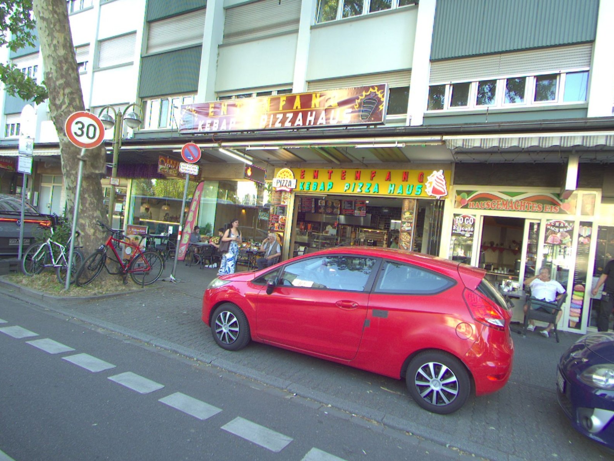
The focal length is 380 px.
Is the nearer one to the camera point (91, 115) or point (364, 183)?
point (91, 115)

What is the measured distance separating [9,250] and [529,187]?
11.3 meters

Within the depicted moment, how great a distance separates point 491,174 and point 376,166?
272 cm

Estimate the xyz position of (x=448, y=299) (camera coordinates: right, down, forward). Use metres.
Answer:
(1.38, 0.66, 3.74)

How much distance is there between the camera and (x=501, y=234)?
43.6ft

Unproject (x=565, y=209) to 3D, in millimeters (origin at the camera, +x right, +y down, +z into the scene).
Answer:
(5379, -419, 8119)

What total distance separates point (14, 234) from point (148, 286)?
3.26 meters

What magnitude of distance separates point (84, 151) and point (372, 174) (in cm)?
662

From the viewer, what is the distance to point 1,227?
7.74 meters

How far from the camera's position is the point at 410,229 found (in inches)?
381

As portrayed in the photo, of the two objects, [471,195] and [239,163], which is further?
[239,163]

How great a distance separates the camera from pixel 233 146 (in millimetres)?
9633

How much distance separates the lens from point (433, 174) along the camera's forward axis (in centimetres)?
930

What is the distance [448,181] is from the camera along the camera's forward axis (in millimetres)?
9171

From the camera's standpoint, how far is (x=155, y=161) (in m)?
13.7

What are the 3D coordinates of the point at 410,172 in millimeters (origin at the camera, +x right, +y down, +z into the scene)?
(2568, -1393, 9614)

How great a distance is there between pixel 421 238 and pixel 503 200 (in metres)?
4.62

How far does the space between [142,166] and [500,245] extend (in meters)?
13.2

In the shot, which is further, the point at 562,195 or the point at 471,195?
the point at 471,195

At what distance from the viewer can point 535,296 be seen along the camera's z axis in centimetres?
786

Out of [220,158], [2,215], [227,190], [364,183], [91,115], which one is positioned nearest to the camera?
[91,115]

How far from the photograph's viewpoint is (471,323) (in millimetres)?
3594

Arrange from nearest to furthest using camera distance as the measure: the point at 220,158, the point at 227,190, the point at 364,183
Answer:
the point at 364,183 < the point at 220,158 < the point at 227,190
